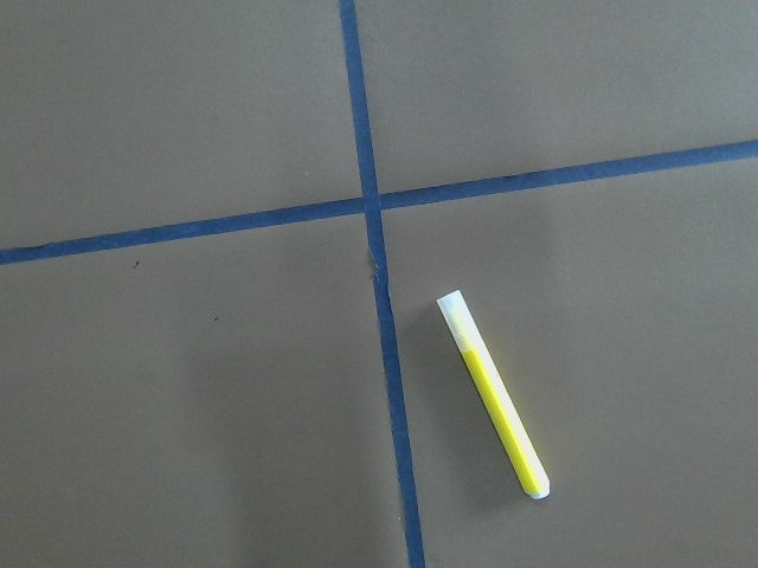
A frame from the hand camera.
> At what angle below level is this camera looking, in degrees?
85 deg.
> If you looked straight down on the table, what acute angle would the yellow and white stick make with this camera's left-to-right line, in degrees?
65 deg.
